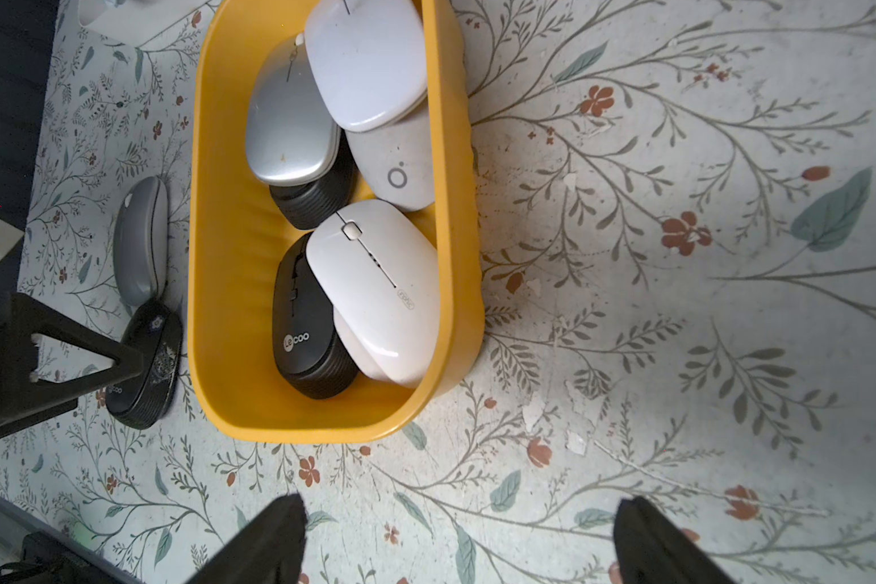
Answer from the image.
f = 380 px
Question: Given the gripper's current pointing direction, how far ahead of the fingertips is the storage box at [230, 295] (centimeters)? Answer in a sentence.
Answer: Moving straight along its axis, the tool tip reaches the level of the storage box at [230, 295] after 13.6 cm.

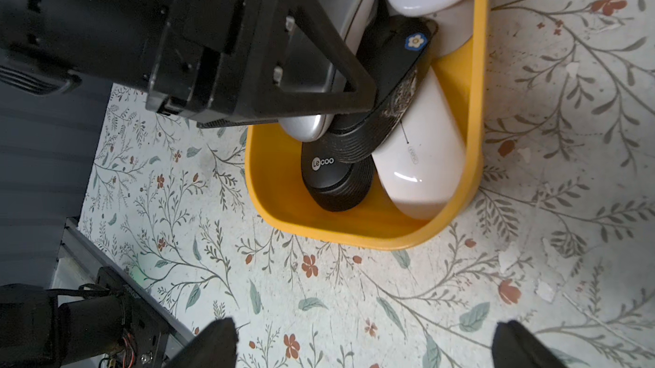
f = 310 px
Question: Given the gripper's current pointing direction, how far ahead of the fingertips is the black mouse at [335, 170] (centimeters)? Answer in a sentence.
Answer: Moving straight along its axis, the tool tip reaches the level of the black mouse at [335, 170] after 13.4 cm.

